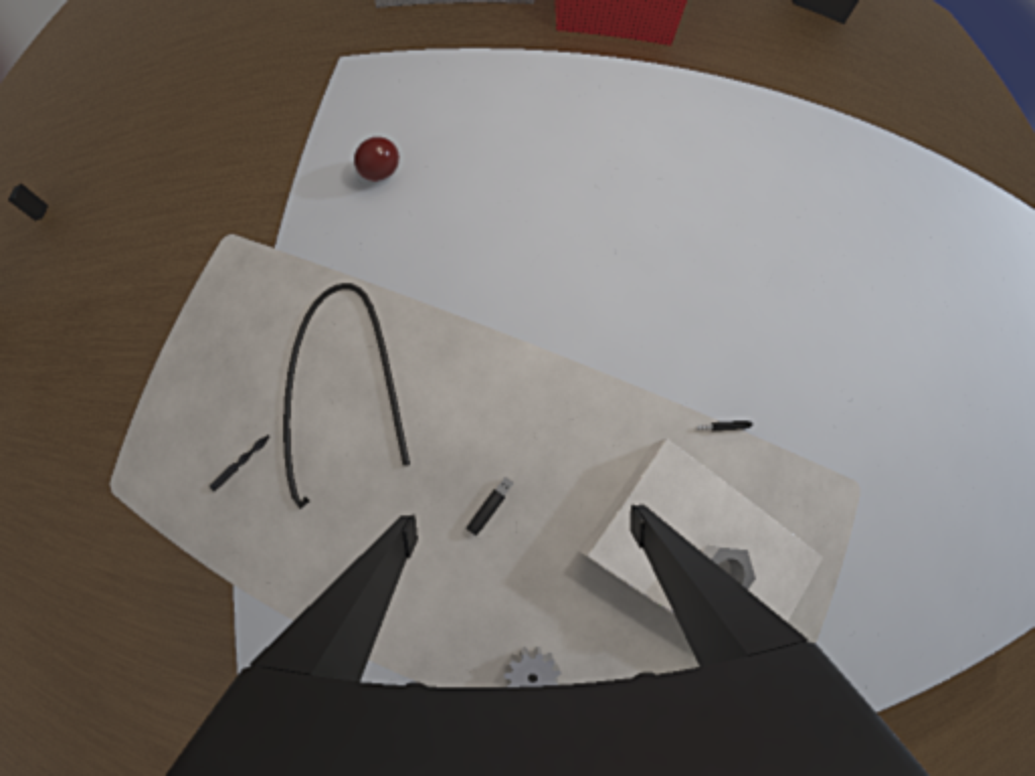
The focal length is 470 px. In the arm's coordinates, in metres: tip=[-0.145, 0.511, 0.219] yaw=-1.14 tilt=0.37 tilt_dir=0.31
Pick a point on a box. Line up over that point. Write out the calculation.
Box: pixel (704, 524)
Spot straight below the gripper: (511, 510)
Gap right in the image ≈ 0.135 m
Gap up in the image ≈ -0.020 m
Image right, in the arm's axes = (cos(yaw), sin(yaw)) = (cos(-1.14), sin(-1.14)) = (0.418, -0.909)
Image up, in the arm's axes = (-sin(yaw), cos(yaw)) = (0.909, 0.418)
Move = gap right × image right + gap up × image up = 0.135 × (0.418, -0.909) + (-0.020) × (0.909, 0.418) = (0.038, -0.131) m
Target = tip + move = (-0.145, 0.511) + (0.038, -0.131) = (-0.107, 0.380) m
Distance to move = √(0.038² + (-0.131)²) = 0.136 m
Lined up before the move (within 0.02 m)? 0.136 ≥ 0.02, so no
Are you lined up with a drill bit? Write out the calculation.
Drill bit: pixel (235, 465)
Spot straight below the gripper: (511, 510)
Gap right in the image ≈ -0.220 m
Gap up in the image ≈ 0.034 m
Image right, in the arm's axes = (cos(yaw), sin(yaw)) = (cos(-1.14), sin(-1.14)) = (0.418, -0.909)
Image up, in the arm's axes = (-sin(yaw), cos(yaw)) = (0.909, 0.418)
Move = gap right × image right + gap up × image up = -0.220 × (0.418, -0.909) + 0.034 × (0.909, 0.418) = (-0.061, 0.214) m
Target = tip + move = (-0.145, 0.511) + (-0.061, 0.214) = (-0.206, 0.725) m
Distance to move = √((-0.061)² + 0.214²) = 0.223 m
Lined up (within 0.02 m)? 0.223 ≥ 0.02, so no
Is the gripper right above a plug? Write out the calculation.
Plug: pixel (490, 508)
Spot straight below the gripper: (511, 510)
Gap right in the image ≈ -0.014 m
Gap up in the image ≈ 0.002 m
Image right, in the arm's axes = (cos(yaw), sin(yaw)) = (cos(-1.14), sin(-1.14)) = (0.418, -0.909)
Image up, in the arm's axes = (-sin(yaw), cos(yaw)) = (0.909, 0.418)
Move = gap right × image right + gap up × image up = -0.014 × (0.418, -0.909) + 0.002 × (0.909, 0.418) = (-0.004, 0.014) m
Target = tip + move = (-0.145, 0.511) + (-0.004, 0.014) = (-0.149, 0.525) m
Distance to move = √((-0.004)² + 0.014²) = 0.015 m
Lined up (within 0.02 m)? 0.015 < 0.02, so yes
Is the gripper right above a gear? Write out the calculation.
Gear: pixel (532, 663)
Spot straight below the gripper: (511, 510)
Gap right in the image ≈ 0.010 m
Gap up in the image ≈ -0.113 m
Image right, in the arm's axes = (cos(yaw), sin(yaw)) = (cos(-1.14), sin(-1.14)) = (0.418, -0.909)
Image up, in the arm's axes = (-sin(yaw), cos(yaw)) = (0.909, 0.418)
Move = gap right × image right + gap up × image up = 0.010 × (0.418, -0.909) + (-0.113) × (0.909, 0.418) = (-0.099, -0.056) m
Target = tip + move = (-0.145, 0.511) + (-0.099, -0.056) = (-0.244, 0.455) m
Distance to move = √((-0.099)² + (-0.056)²) = 0.114 m
Lined up (within 0.02 m)? 0.114 ≥ 0.02, so no
